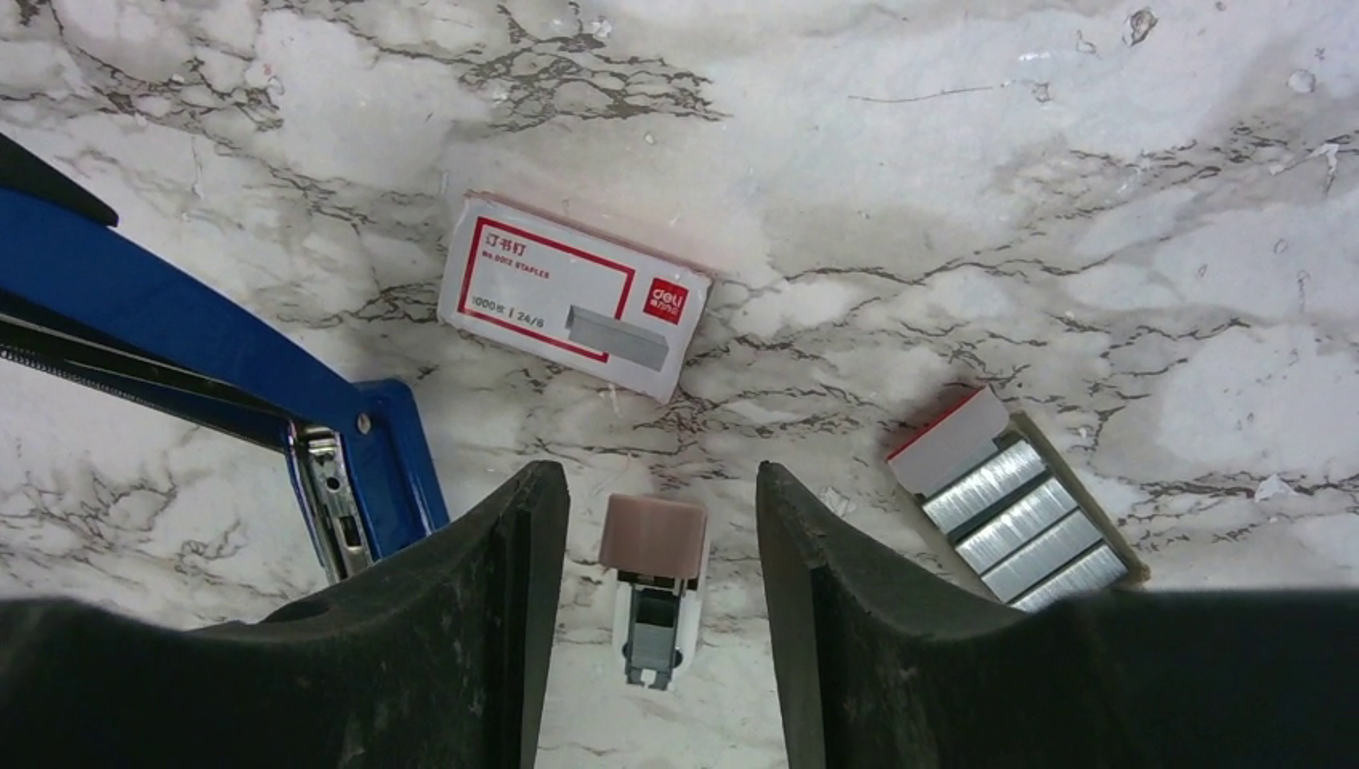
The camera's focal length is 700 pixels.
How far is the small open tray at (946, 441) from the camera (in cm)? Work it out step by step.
Real span ≈ 4.0 cm
Edges: (964, 561), (1072, 472)
Span in pixels = √((1072 - 964)² + (561 - 472)²) = 140 px
Depth = focal length · real span / span in pixels = 700 · 4.0 / 140 = 20.0 cm
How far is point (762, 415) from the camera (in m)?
0.206
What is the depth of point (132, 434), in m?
0.229
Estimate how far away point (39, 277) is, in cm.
11.1
